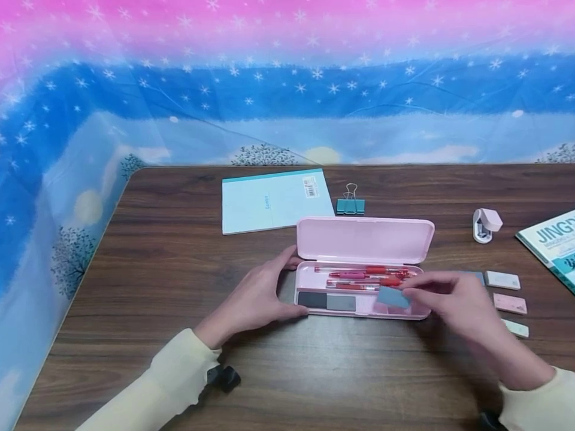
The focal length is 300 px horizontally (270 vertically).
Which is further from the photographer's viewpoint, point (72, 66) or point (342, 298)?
point (72, 66)

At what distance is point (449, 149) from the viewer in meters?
0.609

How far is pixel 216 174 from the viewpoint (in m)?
0.641

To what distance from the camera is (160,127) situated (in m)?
0.587

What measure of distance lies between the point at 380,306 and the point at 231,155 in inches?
17.04

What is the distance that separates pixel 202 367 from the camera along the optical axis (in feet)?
1.128

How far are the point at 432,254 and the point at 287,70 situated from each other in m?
0.418

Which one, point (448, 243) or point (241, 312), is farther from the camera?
point (448, 243)

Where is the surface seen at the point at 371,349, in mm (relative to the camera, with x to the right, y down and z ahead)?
(120, 213, 426)

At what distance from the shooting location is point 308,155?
62.1 cm

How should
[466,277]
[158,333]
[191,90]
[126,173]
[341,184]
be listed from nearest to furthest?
[466,277] < [158,333] < [191,90] < [341,184] < [126,173]

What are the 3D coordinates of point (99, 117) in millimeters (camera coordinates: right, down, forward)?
(-373, -216, 600)

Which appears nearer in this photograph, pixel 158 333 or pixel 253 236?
pixel 158 333

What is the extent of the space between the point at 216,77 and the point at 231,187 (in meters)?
0.219

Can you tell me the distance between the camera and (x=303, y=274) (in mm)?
486

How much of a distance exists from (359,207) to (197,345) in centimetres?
37.0

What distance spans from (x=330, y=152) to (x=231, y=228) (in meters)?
0.264

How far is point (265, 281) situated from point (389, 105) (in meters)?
0.398

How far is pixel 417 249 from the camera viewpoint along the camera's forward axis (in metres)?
0.465

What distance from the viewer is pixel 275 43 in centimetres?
44.7

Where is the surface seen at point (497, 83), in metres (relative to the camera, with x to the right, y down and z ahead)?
(0.354, -0.247, 0.502)

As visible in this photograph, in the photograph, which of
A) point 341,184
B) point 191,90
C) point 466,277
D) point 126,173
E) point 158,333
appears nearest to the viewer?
point 466,277

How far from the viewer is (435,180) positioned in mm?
609
